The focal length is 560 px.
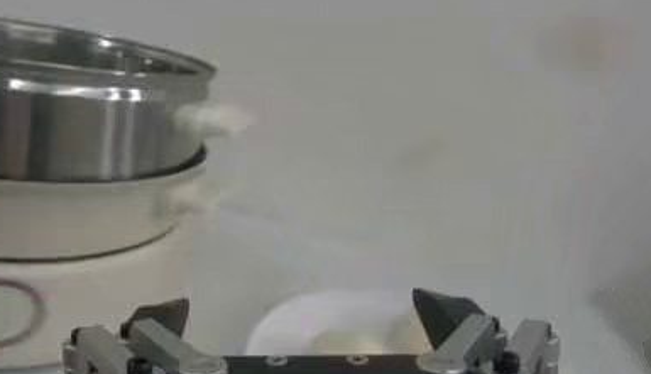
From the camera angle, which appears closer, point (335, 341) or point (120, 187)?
point (120, 187)

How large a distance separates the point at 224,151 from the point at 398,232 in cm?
26.6

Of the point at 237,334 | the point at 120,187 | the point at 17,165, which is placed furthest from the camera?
the point at 237,334

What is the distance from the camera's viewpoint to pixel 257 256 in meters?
0.68

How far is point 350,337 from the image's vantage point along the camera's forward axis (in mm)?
523

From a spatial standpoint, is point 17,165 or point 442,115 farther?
point 442,115

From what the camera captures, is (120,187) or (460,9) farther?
(460,9)

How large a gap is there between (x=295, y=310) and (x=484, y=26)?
428 mm

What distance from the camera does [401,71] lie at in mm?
727

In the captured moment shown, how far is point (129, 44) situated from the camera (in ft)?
1.83

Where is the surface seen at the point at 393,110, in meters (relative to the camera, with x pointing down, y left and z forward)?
(-0.100, -0.087, 0.739)

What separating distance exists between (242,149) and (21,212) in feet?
1.44

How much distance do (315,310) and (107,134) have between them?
0.27 meters

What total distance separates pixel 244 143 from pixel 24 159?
445mm

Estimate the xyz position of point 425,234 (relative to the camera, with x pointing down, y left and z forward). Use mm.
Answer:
(64, -134, 776)

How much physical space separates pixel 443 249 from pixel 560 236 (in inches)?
5.94

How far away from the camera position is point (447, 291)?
0.71 meters

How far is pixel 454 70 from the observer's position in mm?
721

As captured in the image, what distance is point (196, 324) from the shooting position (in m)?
0.51

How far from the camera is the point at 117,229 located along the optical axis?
0.39m

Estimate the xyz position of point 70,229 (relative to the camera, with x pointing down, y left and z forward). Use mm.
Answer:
(29, 173, 364)

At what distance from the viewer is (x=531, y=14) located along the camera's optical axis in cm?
69.7

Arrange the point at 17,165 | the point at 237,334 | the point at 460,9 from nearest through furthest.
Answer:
the point at 17,165 → the point at 237,334 → the point at 460,9
